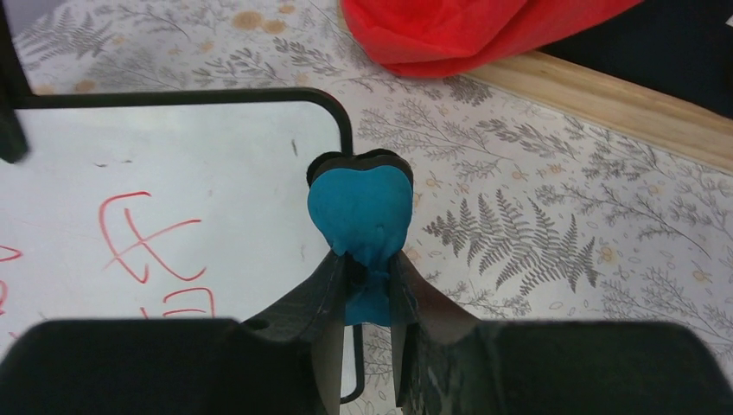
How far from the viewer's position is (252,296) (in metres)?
0.212

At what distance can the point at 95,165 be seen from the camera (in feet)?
0.597

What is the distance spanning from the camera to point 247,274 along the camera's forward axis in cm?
20.4

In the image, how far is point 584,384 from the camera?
0.030 metres

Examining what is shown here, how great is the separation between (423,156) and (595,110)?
7.48 inches

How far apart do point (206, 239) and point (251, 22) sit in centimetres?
39.8

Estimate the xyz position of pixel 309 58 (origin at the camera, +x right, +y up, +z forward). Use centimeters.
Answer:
(-7.3, 18.7, 45.5)

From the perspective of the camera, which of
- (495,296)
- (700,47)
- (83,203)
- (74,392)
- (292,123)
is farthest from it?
(700,47)

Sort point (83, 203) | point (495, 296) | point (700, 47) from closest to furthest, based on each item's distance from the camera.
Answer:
1. point (83, 203)
2. point (495, 296)
3. point (700, 47)

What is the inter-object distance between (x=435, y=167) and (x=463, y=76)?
137 mm

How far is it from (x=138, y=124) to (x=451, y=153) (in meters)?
0.291

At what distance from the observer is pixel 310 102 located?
16.4 cm

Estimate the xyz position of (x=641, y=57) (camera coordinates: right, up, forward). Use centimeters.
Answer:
(26.7, 15.2, 36.4)

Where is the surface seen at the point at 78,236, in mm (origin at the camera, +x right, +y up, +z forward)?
(-159, -13, 202)

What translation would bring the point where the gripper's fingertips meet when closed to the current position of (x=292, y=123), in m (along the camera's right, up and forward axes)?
(-0.034, 0.057, 0.018)

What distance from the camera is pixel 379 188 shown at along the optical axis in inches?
4.89

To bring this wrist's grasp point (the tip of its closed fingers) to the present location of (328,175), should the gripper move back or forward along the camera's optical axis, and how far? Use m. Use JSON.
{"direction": "back", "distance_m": 0.027}

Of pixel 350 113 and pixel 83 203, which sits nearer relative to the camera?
pixel 83 203

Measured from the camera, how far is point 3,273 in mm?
212

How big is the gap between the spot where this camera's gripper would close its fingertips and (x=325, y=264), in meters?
0.032

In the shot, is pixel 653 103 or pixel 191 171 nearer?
pixel 191 171

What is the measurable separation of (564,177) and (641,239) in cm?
8.8

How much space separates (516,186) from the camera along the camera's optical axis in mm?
370

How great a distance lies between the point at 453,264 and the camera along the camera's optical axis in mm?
332

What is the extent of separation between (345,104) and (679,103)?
332 millimetres

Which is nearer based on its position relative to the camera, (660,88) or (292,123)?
(292,123)

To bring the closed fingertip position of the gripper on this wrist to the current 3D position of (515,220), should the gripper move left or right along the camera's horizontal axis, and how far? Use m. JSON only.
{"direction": "right", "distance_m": 0.138}
